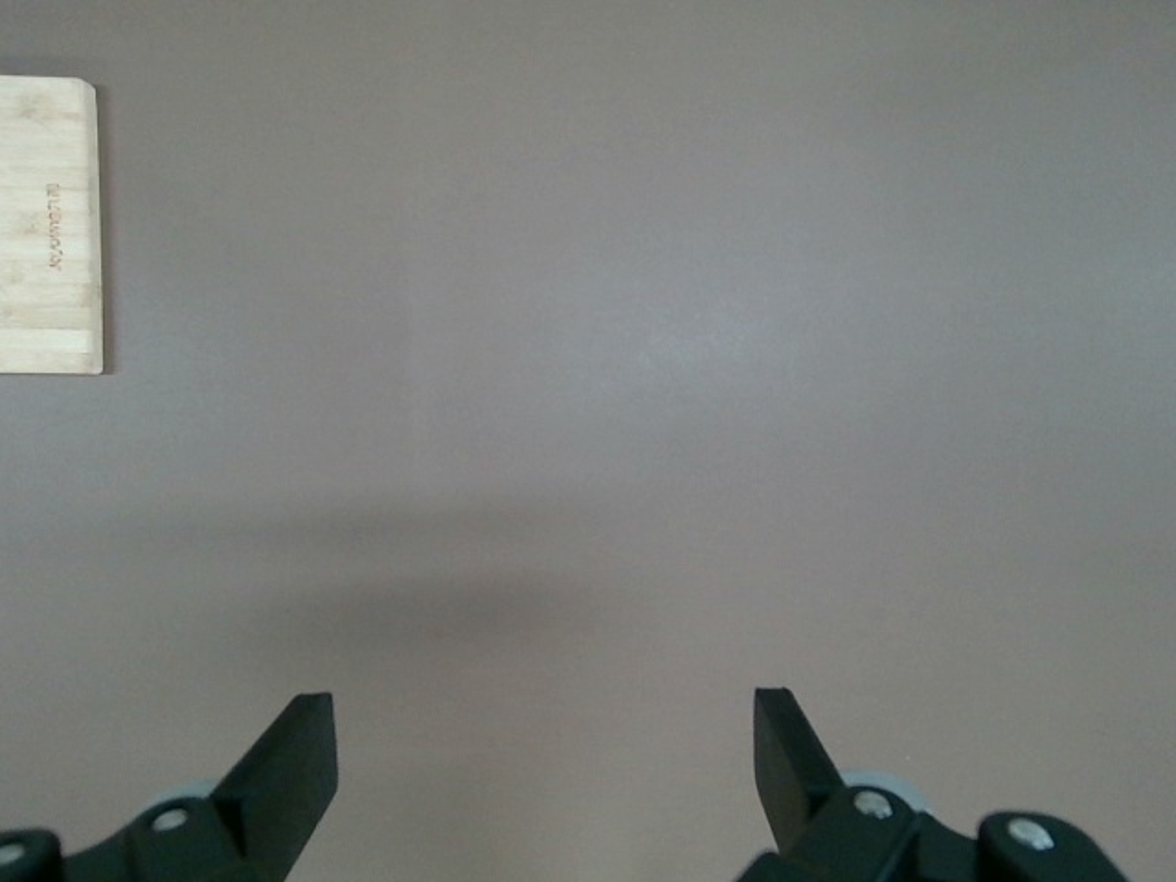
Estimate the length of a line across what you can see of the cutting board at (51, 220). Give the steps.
Physical size ≈ 23.6 cm
Opposite edges: (51, 78), (51, 372)
Size in the image = 372 − 78 = 294 px
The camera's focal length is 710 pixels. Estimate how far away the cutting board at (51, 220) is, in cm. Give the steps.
Depth = focal length × physical size / size in the image = 710 × 23.6 / 294 = 57.0 cm
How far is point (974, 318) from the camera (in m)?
0.60
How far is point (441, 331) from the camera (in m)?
0.60
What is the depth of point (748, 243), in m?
0.60
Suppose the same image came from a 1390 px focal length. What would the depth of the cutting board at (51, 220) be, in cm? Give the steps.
Depth = focal length × physical size / size in the image = 1390 × 23.6 / 294 = 111.6 cm
